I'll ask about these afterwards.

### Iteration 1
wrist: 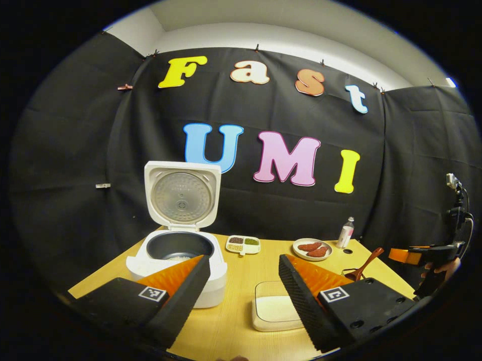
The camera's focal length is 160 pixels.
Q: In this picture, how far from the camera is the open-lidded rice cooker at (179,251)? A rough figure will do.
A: The depth is 50 cm.
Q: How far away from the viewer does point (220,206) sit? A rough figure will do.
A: 87 cm.
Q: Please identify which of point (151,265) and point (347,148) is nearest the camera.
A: Pretty sure it's point (151,265).

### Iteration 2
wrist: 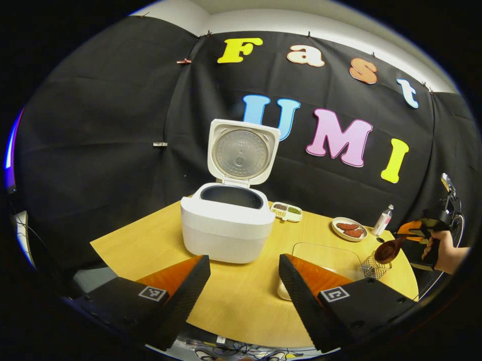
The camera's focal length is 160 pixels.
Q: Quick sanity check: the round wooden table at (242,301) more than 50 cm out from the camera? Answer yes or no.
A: no
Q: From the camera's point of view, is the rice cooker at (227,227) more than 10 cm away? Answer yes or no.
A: yes

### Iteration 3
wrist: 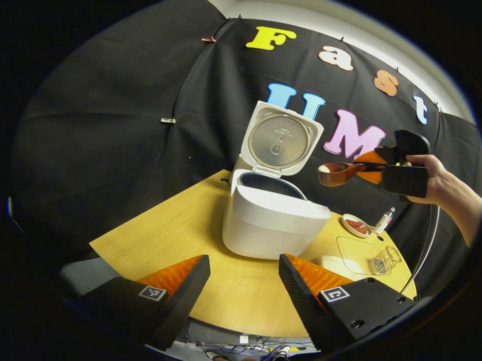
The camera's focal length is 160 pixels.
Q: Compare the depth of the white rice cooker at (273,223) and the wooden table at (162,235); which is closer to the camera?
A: The white rice cooker sits closer.
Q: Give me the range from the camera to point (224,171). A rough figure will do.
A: Depth: 93 cm.
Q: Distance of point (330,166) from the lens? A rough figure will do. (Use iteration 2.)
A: Estimated at 79 cm.

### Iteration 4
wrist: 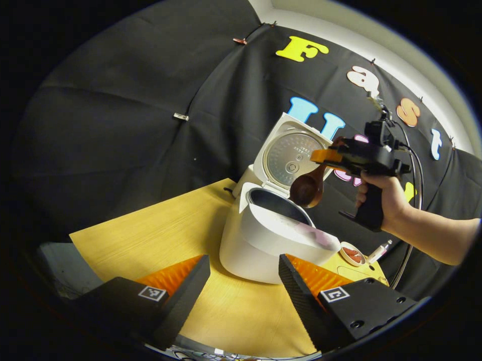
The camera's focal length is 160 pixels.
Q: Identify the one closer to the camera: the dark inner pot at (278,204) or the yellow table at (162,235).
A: The nearer one is the yellow table.
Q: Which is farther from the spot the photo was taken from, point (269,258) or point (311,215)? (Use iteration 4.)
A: Farther: point (311,215)
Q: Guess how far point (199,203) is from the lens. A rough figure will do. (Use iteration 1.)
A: It's about 50 cm away.
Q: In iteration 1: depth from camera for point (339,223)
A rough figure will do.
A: Around 85 cm.
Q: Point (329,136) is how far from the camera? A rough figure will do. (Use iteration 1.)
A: It's about 79 cm away.
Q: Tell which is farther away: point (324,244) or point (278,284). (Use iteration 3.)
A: I'd go with point (324,244).
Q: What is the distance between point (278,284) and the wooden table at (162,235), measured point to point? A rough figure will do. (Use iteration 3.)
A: It's about 31 cm.
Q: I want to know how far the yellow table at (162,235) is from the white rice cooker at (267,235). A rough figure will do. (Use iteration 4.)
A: Just about 25 cm.
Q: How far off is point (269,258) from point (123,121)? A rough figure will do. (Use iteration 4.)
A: Around 75 cm.
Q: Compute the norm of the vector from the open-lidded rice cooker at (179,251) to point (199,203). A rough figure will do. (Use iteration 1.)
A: It comes to 22 cm.
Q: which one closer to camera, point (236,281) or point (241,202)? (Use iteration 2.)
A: It's point (236,281).
